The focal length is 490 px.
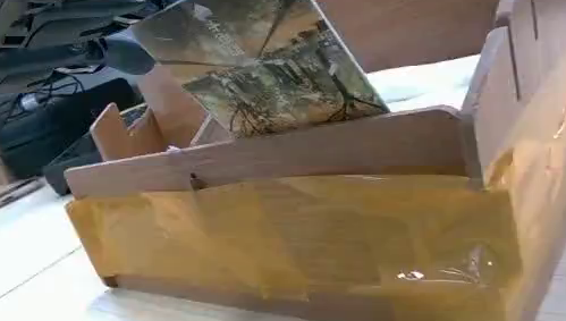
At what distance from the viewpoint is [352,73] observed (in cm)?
12.5

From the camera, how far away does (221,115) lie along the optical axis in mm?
155

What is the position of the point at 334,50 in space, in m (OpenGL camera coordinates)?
(0.011, 0.025, -0.121)

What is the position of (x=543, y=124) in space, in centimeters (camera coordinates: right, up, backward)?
(7.5, 1.0, -15.7)

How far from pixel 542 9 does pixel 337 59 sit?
76mm

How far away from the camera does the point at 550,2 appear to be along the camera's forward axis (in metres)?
0.17

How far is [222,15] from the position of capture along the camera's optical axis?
119mm

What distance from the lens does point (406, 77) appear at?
0.17 metres

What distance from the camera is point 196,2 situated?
119mm

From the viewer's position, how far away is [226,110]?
0.499 ft

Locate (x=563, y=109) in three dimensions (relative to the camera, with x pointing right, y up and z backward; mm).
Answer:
(89, 16, -177)

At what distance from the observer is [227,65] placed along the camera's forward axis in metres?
0.13

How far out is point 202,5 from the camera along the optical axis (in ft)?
0.39
